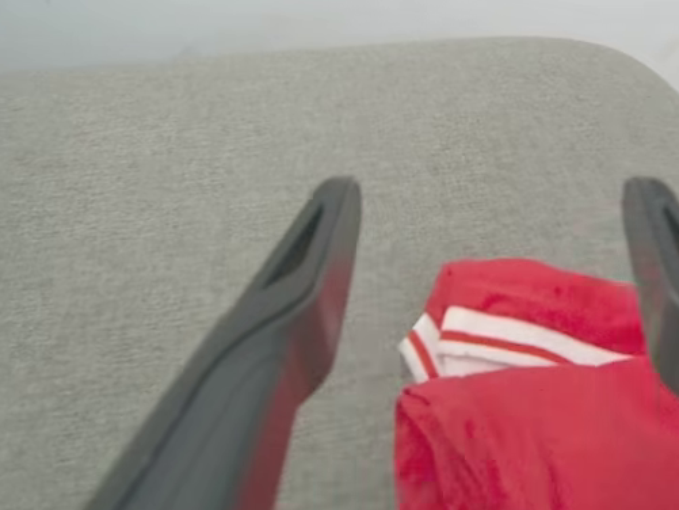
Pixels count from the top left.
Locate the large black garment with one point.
No large black garment in this image.
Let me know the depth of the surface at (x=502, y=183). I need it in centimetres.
29.7 cm.
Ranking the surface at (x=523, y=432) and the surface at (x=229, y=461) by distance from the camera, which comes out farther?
The surface at (x=523, y=432).
